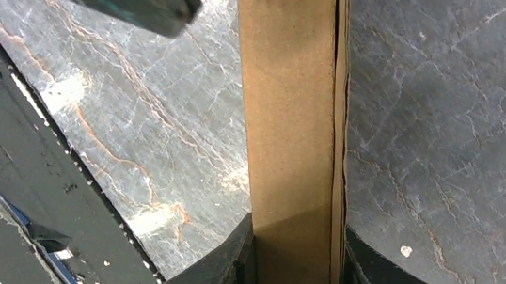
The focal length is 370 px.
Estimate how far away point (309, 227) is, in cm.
10.9
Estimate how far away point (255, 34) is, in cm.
9.0
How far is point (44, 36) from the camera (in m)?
0.191
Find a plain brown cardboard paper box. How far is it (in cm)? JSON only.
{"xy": [293, 12], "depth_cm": 8.7}
